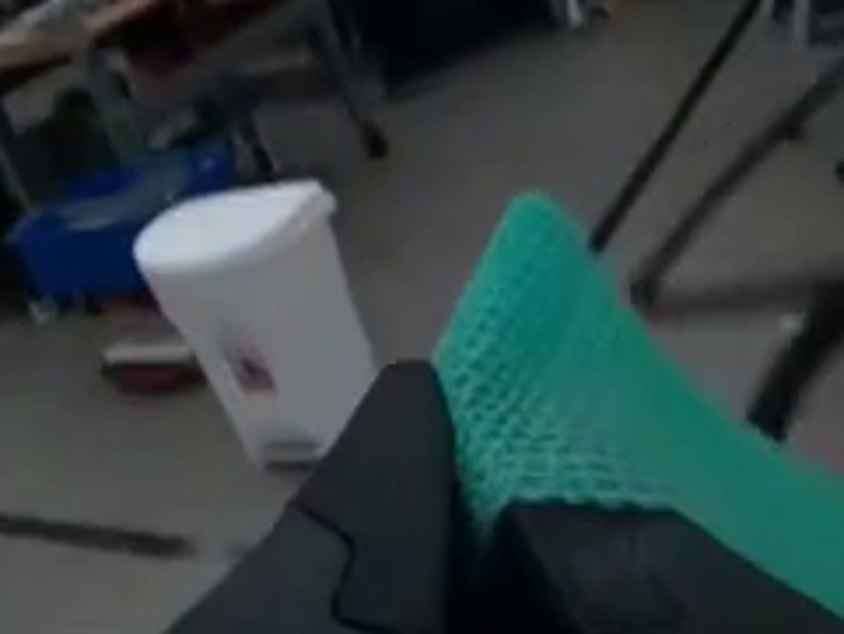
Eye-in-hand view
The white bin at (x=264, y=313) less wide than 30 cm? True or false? False
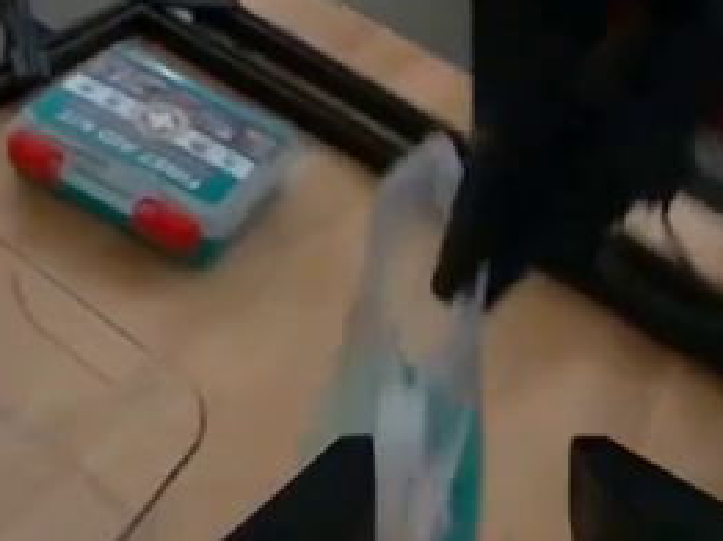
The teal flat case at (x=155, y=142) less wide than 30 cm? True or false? True
